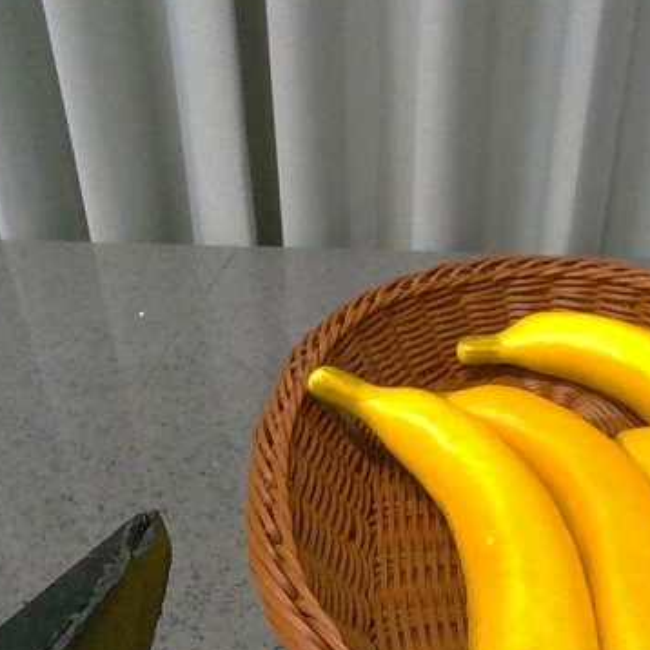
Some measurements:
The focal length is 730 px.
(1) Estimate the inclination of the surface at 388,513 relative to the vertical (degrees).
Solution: 89 degrees
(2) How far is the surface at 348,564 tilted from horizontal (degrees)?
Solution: 47 degrees
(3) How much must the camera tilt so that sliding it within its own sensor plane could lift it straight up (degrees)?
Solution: 27 degrees
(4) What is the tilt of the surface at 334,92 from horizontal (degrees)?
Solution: 88 degrees
